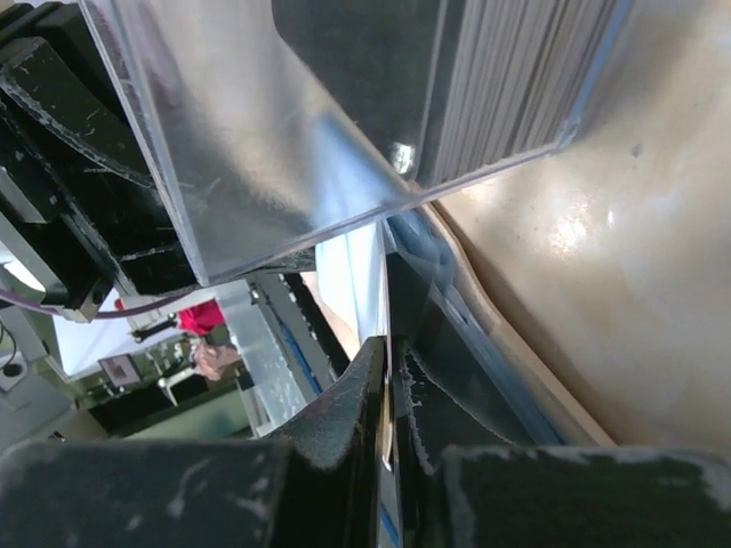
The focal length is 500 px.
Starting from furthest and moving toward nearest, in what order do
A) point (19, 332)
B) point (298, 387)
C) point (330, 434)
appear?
point (19, 332)
point (298, 387)
point (330, 434)

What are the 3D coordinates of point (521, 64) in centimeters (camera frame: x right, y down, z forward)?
(2.0, -2.7, 6.3)

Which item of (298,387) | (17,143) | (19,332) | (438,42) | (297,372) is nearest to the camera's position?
(438,42)

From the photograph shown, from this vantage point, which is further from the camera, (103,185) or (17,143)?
(103,185)

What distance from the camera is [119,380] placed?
3.727 metres

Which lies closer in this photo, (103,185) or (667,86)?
(667,86)

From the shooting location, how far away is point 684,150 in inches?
2.53

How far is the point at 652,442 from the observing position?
0.088 metres

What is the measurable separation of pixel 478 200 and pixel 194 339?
11.438 feet

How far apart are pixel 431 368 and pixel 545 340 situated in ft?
0.112

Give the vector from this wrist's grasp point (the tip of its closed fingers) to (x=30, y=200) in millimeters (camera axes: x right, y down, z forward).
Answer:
(-115, -45, 18)

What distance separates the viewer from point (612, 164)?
0.248 feet

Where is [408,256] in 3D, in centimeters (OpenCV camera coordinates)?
(1.2, -0.5, 13.1)

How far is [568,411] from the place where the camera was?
0.100 meters

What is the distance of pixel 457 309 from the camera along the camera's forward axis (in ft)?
0.394

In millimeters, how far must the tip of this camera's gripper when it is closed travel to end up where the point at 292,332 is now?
238

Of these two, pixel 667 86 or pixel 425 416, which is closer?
pixel 667 86

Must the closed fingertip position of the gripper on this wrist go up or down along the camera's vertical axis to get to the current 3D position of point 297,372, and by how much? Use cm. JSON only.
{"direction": "down", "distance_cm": 5.6}

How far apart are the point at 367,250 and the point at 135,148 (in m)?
0.089

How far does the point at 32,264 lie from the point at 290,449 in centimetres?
19.1

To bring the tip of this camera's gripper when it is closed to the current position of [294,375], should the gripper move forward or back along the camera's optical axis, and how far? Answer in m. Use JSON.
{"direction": "forward", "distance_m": 0.262}

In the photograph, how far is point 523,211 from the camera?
9.9 cm

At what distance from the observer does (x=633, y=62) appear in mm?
67

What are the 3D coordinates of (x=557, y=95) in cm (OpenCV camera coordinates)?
(2.9, -2.7, 7.1)

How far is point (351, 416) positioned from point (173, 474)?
0.184 feet

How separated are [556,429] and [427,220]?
5.8 cm

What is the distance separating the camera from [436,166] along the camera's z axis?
7.0 cm
